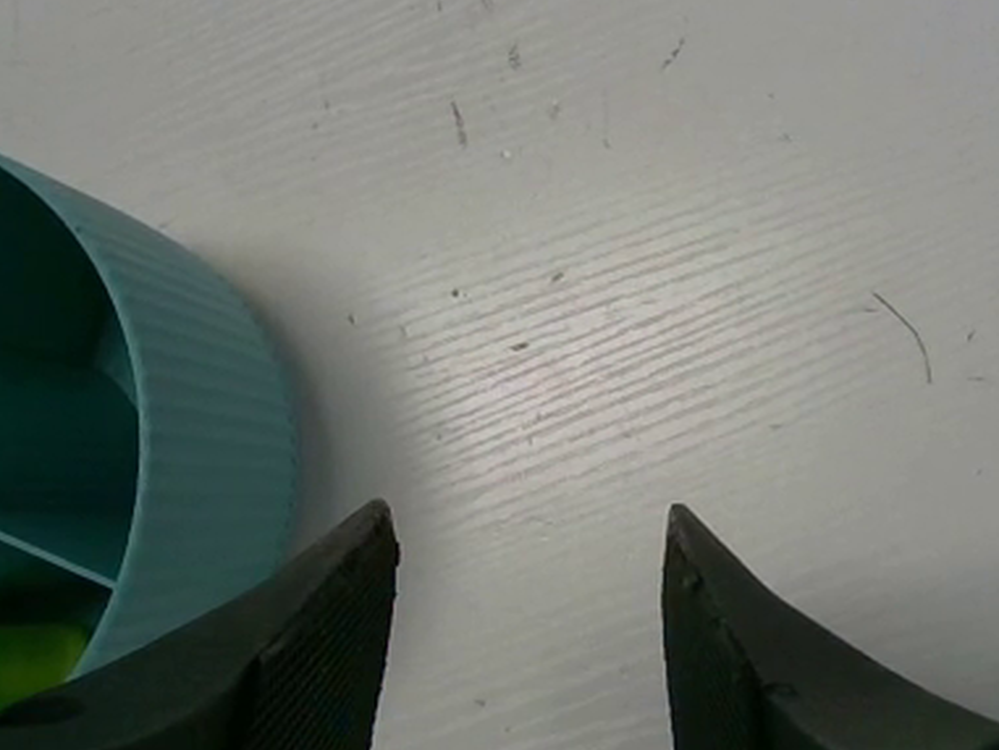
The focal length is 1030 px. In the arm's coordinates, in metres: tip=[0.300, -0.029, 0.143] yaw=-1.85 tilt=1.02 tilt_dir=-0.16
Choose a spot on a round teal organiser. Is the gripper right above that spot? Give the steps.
Round teal organiser: at (64, 405)
Going straight down, the gripper lands at: (639, 534)
Offset right in the picture ~ -0.137 m
Offset up in the picture ~ 0.031 m
Picture right, in the arm's axes = (cos(yaw), sin(yaw)) = (cos(-1.85), sin(-1.85)) = (-0.276, -0.961)
Picture up, in the arm's axes = (-sin(yaw), cos(yaw)) = (0.961, -0.276)
Move = offset right * picture right + offset up * picture up = -0.137 * (-0.276, -0.961) + 0.031 * (0.961, -0.276) = (0.068, 0.123) m
Target = tip + move = (0.300, -0.029) + (0.068, 0.123) = (0.368, 0.094) m
Distance to move = sqrt(0.068**2 + 0.123**2) = 0.141 m
Lined up (within 0.02 m)? 0.141 >= 0.02, so no
